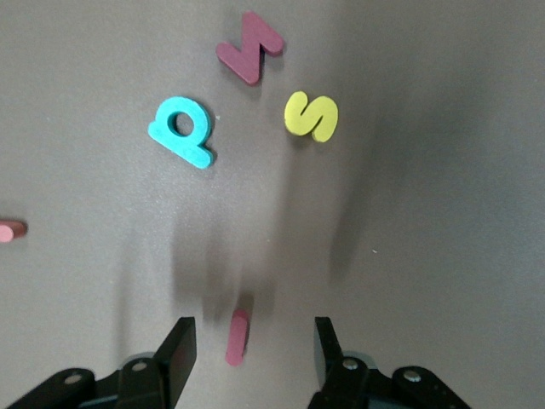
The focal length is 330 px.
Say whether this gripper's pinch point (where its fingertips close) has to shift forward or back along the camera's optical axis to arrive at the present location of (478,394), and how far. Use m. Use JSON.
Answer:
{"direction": "forward", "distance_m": 0.020}

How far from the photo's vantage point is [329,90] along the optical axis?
0.15m

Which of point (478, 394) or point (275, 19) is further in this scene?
point (478, 394)

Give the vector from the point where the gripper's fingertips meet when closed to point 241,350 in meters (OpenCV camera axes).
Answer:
(-0.007, 0.012, 0.007)

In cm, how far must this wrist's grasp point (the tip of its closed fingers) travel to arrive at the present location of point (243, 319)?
0.9

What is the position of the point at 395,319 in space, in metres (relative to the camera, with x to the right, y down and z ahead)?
(0.064, 0.060, 0.176)

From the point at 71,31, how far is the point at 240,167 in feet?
0.32

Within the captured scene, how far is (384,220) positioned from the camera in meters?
0.17

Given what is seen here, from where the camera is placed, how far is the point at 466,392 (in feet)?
0.60

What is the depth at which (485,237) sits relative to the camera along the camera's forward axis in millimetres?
169

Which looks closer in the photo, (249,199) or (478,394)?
(249,199)

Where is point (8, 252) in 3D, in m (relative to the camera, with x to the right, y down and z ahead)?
(-0.133, 0.022, 0.164)

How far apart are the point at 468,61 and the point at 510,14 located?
0.03 metres

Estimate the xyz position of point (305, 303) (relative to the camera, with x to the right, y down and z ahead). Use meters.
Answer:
(0.016, 0.050, 0.173)

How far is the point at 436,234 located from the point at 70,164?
0.18 meters

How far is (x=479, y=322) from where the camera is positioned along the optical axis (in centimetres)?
17.7

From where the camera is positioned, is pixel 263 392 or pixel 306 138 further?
pixel 263 392

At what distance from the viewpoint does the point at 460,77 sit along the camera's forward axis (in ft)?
0.51

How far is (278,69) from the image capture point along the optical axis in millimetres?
152

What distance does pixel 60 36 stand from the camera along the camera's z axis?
148mm

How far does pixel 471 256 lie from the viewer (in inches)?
6.72

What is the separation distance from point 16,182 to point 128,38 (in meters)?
0.09

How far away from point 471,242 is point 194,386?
166 mm

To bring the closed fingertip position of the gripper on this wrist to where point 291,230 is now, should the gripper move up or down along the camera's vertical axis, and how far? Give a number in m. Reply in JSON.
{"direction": "up", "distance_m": 0.051}

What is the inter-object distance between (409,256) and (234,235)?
0.09 metres
